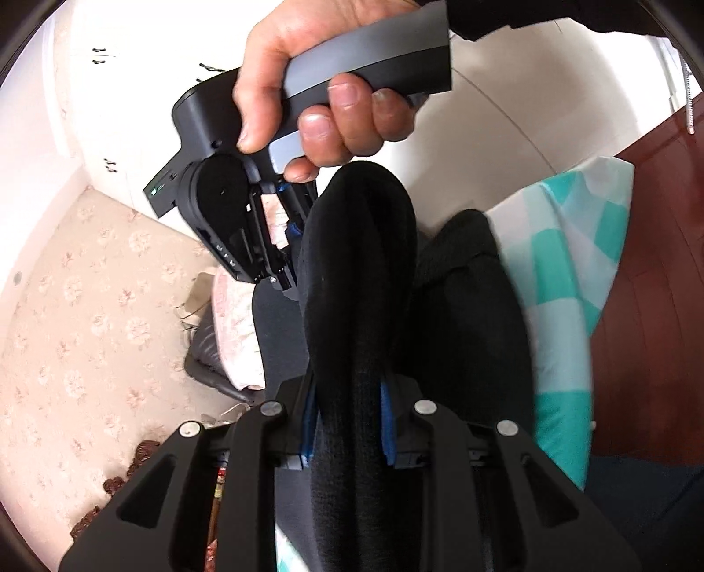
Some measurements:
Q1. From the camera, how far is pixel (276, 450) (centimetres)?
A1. 6.4

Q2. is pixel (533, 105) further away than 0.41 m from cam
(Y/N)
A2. Y

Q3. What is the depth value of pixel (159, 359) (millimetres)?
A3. 1230

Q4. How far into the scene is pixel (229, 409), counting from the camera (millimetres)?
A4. 1307

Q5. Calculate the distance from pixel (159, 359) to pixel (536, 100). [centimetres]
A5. 201.0

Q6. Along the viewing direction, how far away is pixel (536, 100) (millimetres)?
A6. 508

